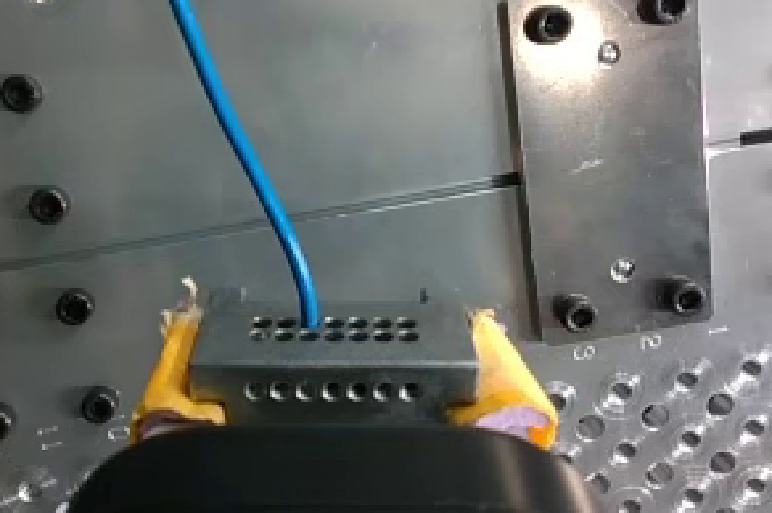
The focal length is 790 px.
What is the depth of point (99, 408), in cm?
23.4
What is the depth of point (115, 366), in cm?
23.2
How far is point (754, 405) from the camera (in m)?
0.24
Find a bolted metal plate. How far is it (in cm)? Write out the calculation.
Pixel: (612, 146)
Edge pixels: (514, 160), (702, 148)
Size in pixels = √((702 - 514)² + (160 - 148)²) = 188 px
Real size ≈ 5.1 cm
Distance = focal length · real size / size in pixels = 790 · 5.1 / 188 = 21.4 cm
